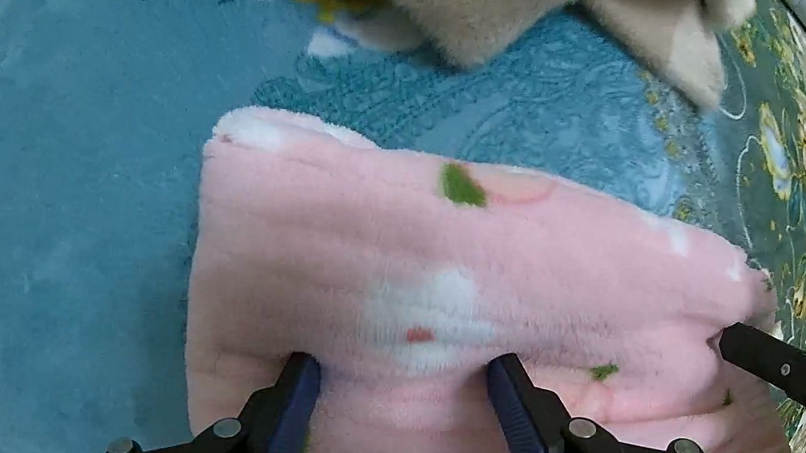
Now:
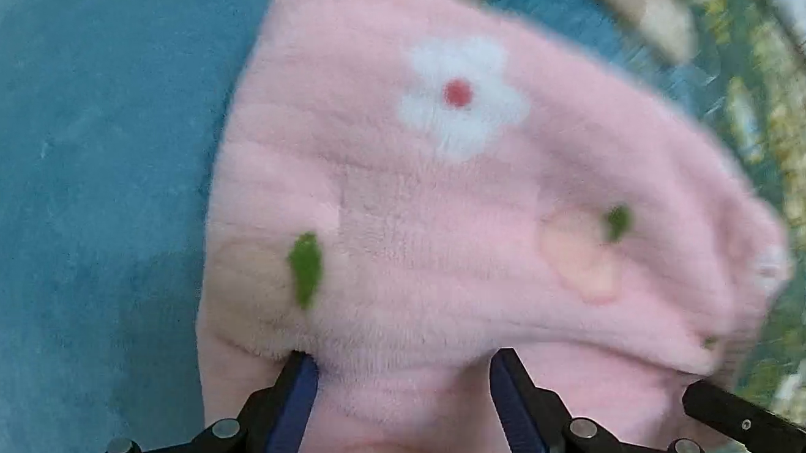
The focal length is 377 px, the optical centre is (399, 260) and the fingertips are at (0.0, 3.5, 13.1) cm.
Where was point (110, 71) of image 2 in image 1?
[74, 203]
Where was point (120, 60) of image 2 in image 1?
[82, 186]
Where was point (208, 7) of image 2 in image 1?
[159, 117]
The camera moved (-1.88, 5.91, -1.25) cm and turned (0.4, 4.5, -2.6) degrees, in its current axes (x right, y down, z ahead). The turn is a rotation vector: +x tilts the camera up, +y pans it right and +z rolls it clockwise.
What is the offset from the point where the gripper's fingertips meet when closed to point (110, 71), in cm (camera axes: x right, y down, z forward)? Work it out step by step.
Match in image 1: (74, 203)
Lens distortion: too large to triangulate
Depth ≈ 12.9 cm
Right of the camera ≈ -14.5 cm
Down from the camera ≈ -9.5 cm
Offset = (right, down, depth) − fingertips = (-14.5, -9.5, 12.9) − (0.0, 3.5, 13.1) = (-14.5, -13.0, -0.2) cm
Between the fingers? no
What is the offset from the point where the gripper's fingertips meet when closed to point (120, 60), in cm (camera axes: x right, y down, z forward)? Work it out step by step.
Match in image 1: (82, 186)
Lens distortion: too large to triangulate
Depth ≈ 13.0 cm
Right of the camera ≈ -14.0 cm
Down from the camera ≈ -10.1 cm
Offset = (right, down, depth) − fingertips = (-14.0, -10.1, 13.0) − (0.0, 3.5, 13.1) = (-14.0, -13.6, -0.1) cm
Between the fingers? no
